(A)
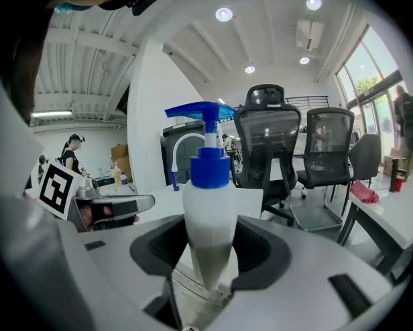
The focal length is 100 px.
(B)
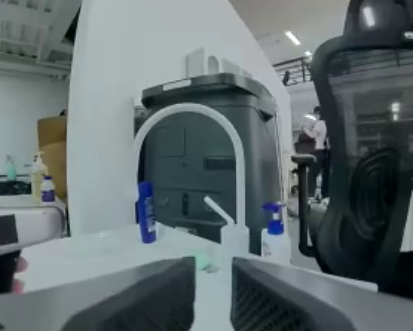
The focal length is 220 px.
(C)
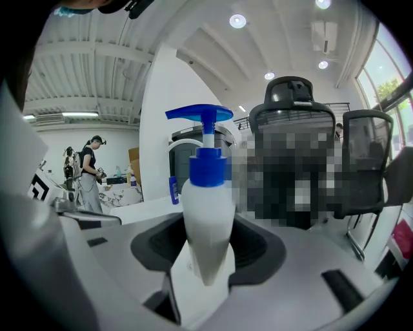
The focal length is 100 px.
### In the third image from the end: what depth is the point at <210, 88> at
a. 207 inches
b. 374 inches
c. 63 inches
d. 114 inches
a. 207 inches

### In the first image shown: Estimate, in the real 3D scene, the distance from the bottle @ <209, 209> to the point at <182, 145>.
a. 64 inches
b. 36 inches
b. 36 inches

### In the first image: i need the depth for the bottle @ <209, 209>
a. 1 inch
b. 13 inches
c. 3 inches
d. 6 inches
c. 3 inches

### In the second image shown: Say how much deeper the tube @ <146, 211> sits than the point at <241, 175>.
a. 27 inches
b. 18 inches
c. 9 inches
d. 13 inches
c. 9 inches

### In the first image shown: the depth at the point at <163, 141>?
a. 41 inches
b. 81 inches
a. 41 inches

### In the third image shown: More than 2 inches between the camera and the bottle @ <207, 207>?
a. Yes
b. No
a. Yes

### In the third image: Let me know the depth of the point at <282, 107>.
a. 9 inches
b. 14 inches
b. 14 inches

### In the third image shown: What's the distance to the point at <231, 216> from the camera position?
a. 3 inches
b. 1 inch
a. 3 inches

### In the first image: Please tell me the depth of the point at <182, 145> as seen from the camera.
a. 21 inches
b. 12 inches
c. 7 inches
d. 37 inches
d. 37 inches

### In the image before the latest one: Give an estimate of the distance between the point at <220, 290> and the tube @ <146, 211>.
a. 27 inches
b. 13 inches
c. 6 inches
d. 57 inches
b. 13 inches

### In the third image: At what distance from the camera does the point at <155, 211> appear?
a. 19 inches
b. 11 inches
a. 19 inches

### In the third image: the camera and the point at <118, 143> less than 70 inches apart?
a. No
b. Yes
a. No

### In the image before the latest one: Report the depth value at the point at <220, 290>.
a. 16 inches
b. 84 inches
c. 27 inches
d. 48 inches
a. 16 inches

